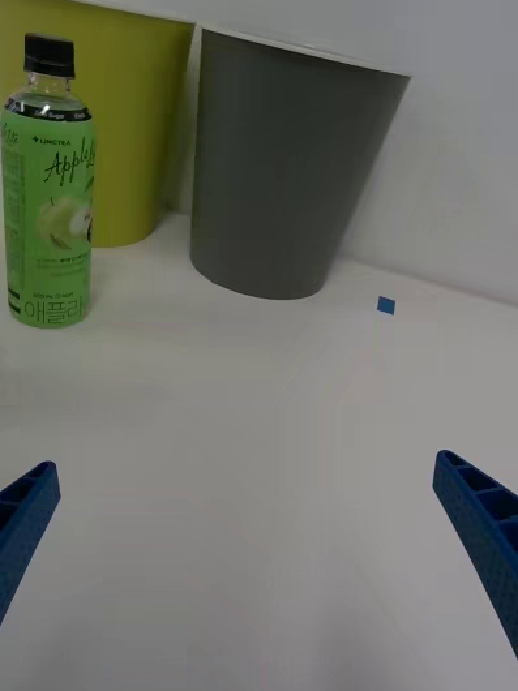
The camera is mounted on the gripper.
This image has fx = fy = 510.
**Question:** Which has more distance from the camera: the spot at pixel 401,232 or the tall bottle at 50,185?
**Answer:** the spot at pixel 401,232

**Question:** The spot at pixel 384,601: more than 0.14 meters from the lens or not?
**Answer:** yes

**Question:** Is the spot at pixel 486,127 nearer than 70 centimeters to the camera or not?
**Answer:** yes

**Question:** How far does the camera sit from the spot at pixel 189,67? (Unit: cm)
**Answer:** 56 centimeters

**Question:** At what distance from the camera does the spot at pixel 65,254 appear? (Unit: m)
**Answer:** 0.38 meters

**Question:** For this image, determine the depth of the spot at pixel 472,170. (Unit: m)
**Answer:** 0.58 meters

